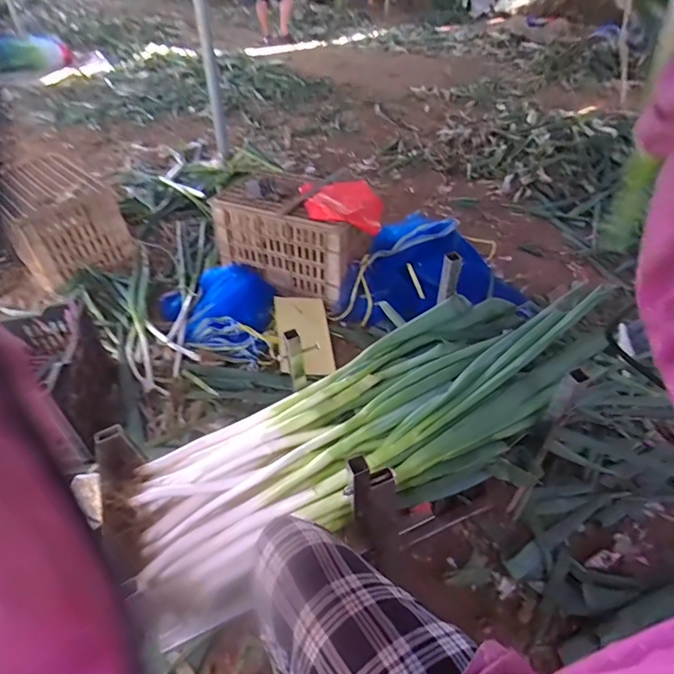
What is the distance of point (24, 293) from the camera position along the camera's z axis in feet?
4.959

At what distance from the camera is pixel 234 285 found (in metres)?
1.375

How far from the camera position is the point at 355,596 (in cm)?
42.6

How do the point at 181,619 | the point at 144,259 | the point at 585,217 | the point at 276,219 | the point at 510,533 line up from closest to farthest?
the point at 181,619 < the point at 510,533 < the point at 276,219 < the point at 144,259 < the point at 585,217

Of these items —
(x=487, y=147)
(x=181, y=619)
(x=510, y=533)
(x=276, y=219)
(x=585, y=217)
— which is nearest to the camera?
(x=181, y=619)

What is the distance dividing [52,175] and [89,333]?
0.802 meters

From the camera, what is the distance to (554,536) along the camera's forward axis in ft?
2.971

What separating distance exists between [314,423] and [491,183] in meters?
1.908

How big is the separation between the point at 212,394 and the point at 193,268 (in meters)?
0.620

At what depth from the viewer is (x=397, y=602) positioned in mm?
443

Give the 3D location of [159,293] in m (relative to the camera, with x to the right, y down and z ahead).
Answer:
(-0.648, -0.158, 1.562)

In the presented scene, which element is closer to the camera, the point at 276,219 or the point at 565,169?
the point at 276,219

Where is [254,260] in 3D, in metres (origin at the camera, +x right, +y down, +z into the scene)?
(-0.282, -0.262, 1.467)

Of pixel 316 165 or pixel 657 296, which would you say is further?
pixel 316 165

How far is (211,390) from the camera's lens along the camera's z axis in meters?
1.177

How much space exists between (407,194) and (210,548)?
6.133ft

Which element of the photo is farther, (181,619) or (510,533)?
(510,533)

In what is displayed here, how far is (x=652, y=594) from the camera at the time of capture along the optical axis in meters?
0.836

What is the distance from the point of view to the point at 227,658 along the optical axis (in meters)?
0.772

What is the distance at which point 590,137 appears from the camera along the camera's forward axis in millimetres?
2221

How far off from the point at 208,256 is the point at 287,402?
0.978m

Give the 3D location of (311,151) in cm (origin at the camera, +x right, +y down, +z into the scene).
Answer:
(-15.2, -109.1, 252.2)

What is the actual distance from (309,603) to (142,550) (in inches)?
14.17
